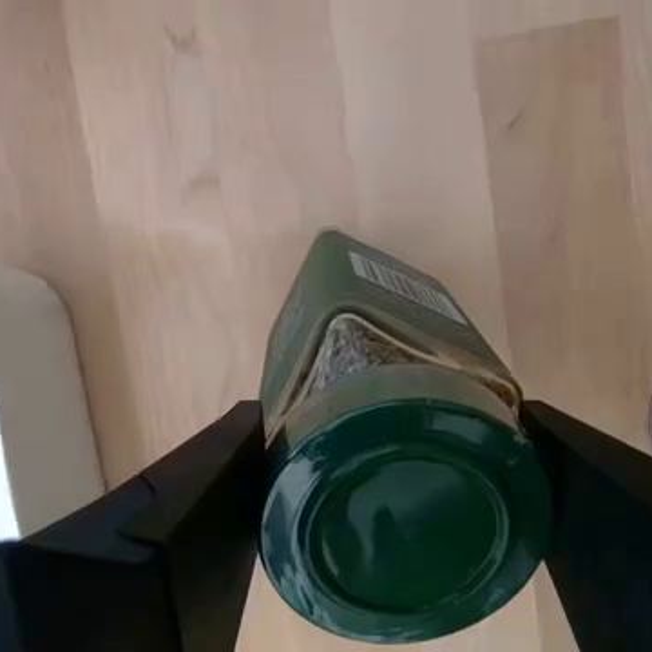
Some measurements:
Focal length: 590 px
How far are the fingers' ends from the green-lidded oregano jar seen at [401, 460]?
1.0 inches
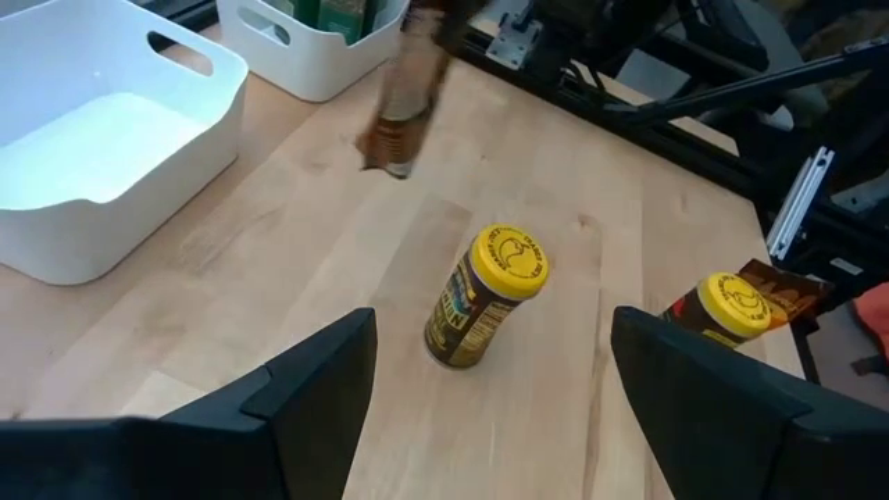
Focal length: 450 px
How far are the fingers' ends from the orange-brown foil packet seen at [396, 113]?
7.3 inches
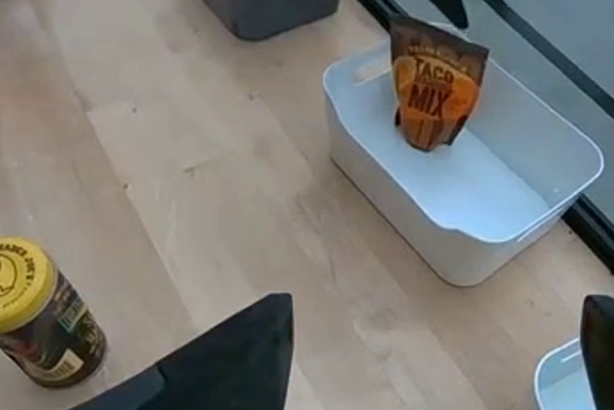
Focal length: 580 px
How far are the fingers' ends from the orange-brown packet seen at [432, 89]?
14.8 inches
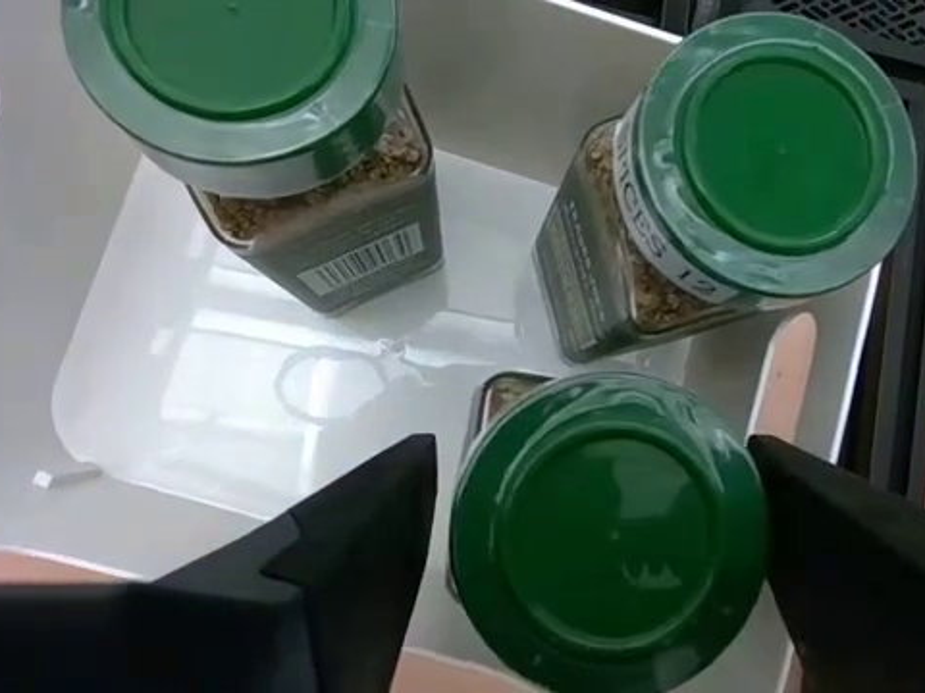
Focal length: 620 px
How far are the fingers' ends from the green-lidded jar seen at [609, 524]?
1.1 inches
